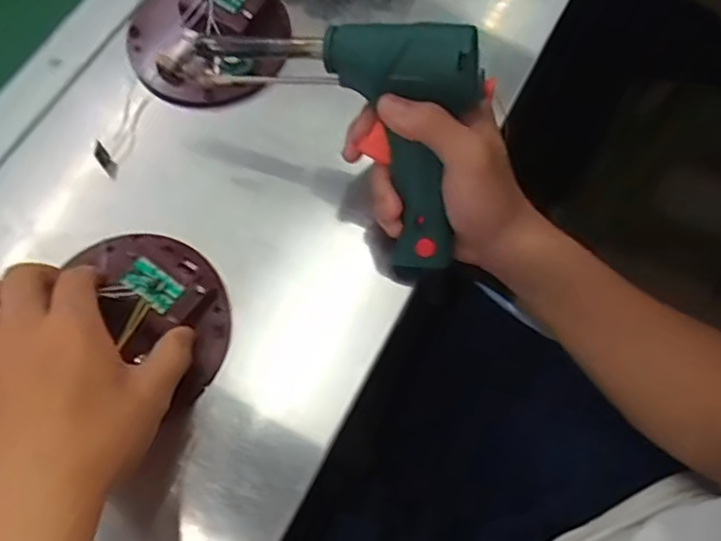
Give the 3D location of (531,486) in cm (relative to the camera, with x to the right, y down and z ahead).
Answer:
(14.2, 17.9, 49.7)

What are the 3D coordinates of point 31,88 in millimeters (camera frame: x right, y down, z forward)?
(-244, -135, 446)

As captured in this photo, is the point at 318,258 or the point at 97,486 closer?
the point at 97,486

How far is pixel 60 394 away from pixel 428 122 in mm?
231

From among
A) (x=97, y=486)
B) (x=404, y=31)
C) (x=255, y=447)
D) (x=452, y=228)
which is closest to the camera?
(x=97, y=486)

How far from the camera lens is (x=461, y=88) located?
0.32 metres

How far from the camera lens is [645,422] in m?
0.43

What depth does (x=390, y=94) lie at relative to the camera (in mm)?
334

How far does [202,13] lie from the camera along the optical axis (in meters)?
0.46

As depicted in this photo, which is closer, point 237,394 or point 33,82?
point 33,82

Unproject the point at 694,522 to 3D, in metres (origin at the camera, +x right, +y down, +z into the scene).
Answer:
(0.189, 0.142, 0.339)

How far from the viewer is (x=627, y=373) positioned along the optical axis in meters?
0.41

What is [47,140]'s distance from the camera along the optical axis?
45.2 centimetres

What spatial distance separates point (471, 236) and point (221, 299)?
0.530ft

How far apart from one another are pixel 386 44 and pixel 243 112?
0.17 m

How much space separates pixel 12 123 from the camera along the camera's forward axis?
440mm

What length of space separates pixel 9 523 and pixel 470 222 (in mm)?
273

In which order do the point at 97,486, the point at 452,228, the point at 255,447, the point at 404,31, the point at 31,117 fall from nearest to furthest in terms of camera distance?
the point at 97,486 → the point at 404,31 → the point at 452,228 → the point at 31,117 → the point at 255,447

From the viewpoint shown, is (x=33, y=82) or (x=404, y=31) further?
(x=33, y=82)

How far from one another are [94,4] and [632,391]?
20.17 inches

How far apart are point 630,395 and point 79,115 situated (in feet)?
1.50

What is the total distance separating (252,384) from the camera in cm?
51.7

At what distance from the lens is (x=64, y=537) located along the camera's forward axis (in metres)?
0.27
